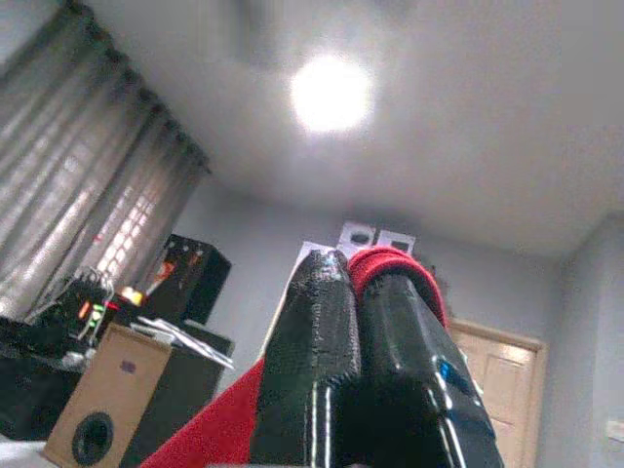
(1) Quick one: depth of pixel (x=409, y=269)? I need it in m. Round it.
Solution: 0.08
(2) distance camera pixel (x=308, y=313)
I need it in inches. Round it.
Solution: 3
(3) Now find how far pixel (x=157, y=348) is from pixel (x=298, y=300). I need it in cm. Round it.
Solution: 108
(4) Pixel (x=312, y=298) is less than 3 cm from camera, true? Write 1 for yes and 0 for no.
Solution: 0
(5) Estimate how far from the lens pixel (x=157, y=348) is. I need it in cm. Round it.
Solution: 103
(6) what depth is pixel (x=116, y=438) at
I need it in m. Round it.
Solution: 0.96
